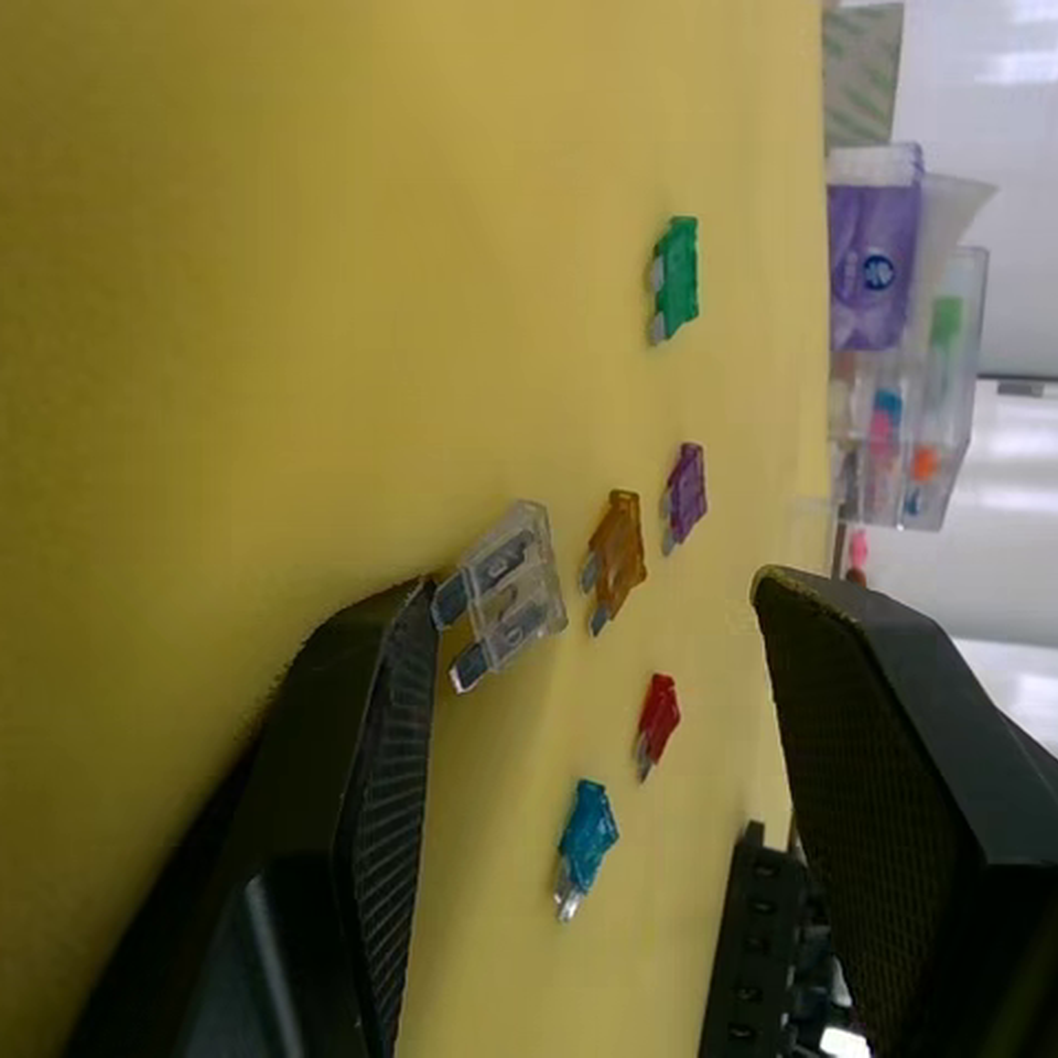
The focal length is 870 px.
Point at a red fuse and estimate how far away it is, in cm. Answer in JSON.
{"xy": [662, 706], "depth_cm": 17.8}
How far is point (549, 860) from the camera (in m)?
0.13
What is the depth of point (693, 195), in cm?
16.6
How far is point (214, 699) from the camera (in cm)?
6.5
